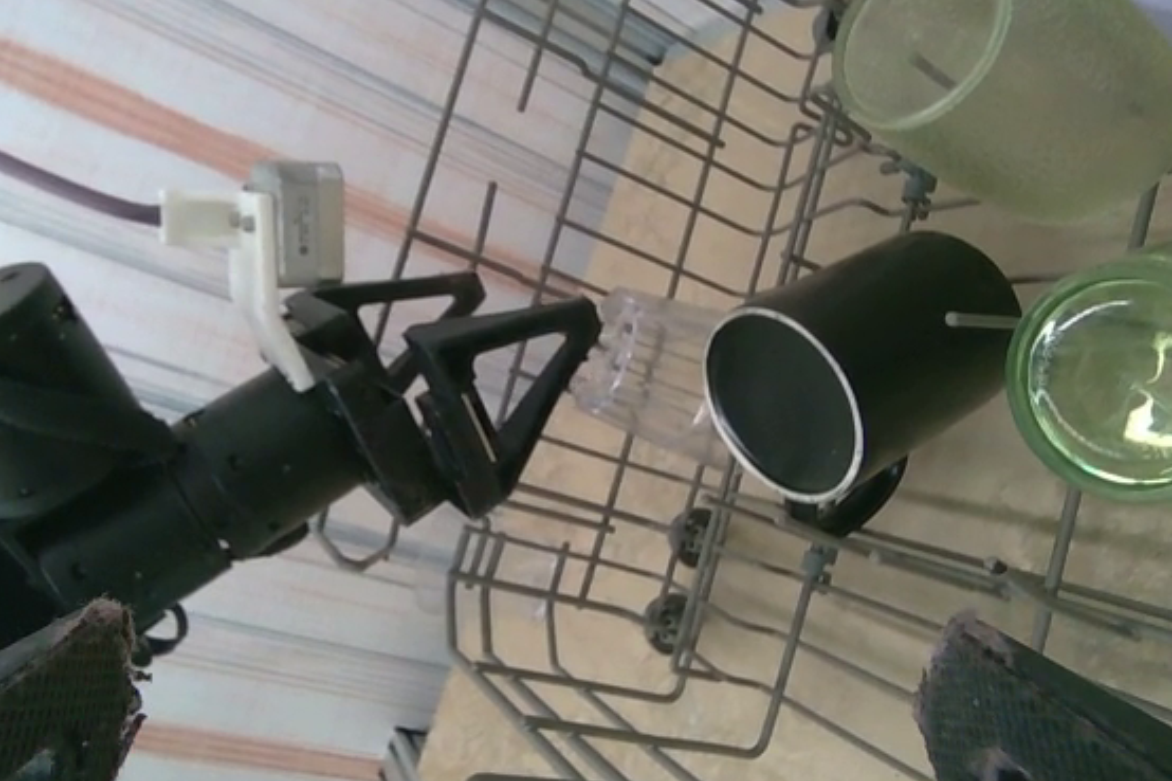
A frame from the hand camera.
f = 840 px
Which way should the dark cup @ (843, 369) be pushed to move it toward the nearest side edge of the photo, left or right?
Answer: right
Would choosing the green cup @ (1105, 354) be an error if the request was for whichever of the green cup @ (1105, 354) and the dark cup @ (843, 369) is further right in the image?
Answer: no
